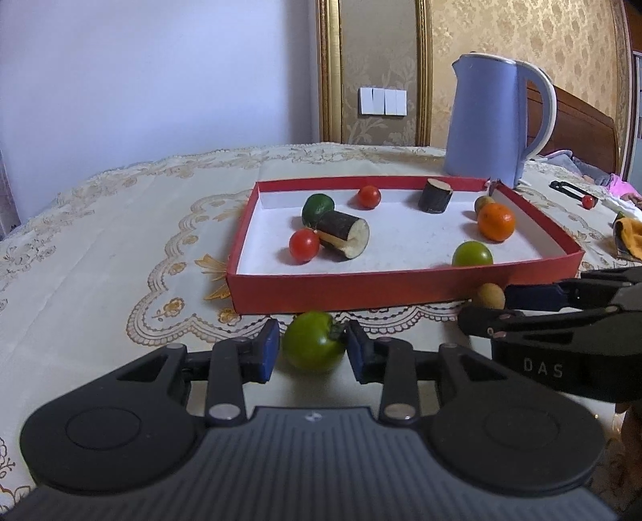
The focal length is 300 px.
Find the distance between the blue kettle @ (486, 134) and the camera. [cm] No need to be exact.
Approx. 41 centimeters.

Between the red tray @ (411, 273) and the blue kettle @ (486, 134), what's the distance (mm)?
Approx. 376 millimeters.

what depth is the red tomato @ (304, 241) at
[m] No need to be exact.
Approx. 0.25 meters.

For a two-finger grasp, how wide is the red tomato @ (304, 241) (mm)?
Approx. 27 millimeters.

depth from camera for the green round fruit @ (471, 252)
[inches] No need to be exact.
Approx. 8 inches.

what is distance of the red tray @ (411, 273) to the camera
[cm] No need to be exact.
Approx. 19 centimeters.

